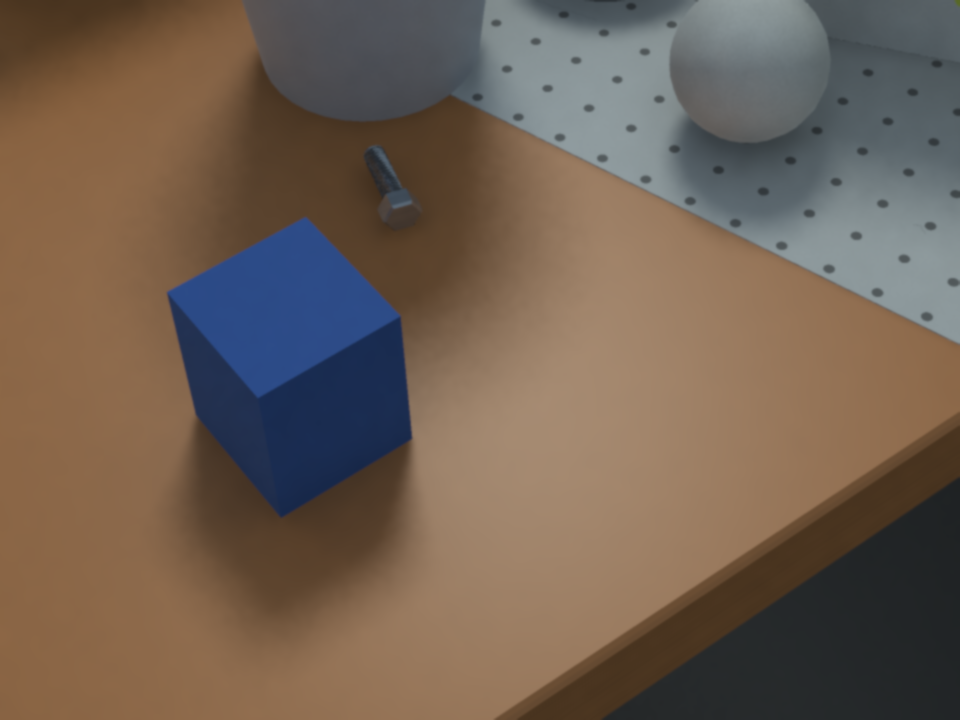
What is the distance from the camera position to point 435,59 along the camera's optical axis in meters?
0.51

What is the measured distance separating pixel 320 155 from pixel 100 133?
0.200 feet

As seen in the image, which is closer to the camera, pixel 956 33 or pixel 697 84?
pixel 697 84

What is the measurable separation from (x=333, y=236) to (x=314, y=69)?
0.152 feet

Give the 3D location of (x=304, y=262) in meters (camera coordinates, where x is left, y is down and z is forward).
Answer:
(0.039, -0.022, 0.433)

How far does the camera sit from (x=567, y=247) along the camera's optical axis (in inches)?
19.45

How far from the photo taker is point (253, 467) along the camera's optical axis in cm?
44.2

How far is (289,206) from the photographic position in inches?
19.92

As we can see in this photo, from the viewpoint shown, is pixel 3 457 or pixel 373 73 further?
pixel 373 73

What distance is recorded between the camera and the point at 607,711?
1.441 feet

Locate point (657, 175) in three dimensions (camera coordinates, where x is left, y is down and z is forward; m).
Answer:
(-0.046, -0.048, 0.508)

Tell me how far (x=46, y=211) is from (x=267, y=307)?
109mm

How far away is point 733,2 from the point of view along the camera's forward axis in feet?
1.60

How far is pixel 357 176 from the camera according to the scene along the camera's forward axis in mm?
512

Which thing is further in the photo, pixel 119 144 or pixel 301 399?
pixel 119 144

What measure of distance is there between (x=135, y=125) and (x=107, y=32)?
40mm

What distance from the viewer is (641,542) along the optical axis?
43.7cm
